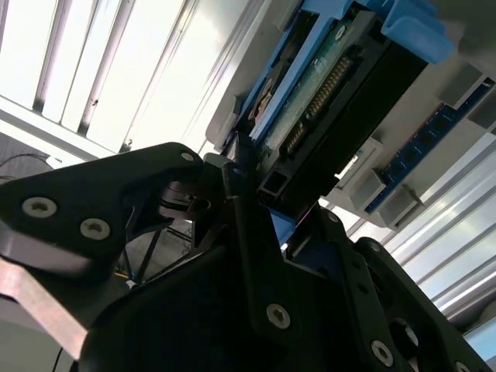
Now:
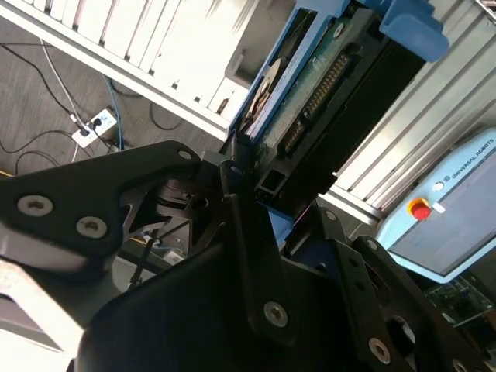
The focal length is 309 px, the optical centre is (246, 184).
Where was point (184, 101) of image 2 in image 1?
hidden
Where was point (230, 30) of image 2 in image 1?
[214, 63]
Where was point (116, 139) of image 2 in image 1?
hidden
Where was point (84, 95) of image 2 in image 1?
hidden
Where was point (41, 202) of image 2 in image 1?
on the gripper
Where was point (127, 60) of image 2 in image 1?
[40, 112]
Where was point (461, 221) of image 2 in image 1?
out of view
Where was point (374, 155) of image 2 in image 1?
[446, 251]
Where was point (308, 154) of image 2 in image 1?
moved
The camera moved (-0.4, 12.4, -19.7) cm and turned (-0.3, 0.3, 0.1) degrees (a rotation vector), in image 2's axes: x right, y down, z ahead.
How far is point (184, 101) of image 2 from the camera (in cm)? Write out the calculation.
Match in image 1: hidden, so can't triangulate
Depth ≈ 49.7 cm
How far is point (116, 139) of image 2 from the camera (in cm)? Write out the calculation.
Match in image 1: hidden, so can't triangulate
Depth ≈ 143.2 cm
